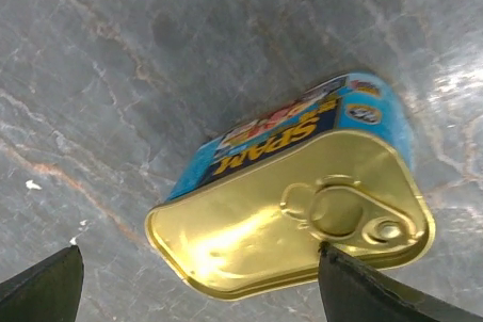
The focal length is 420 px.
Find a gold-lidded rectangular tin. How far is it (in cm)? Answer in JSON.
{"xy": [315, 172], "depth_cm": 12.8}
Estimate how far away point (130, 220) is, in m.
0.25
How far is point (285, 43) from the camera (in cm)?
15.3
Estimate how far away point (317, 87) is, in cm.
15.5
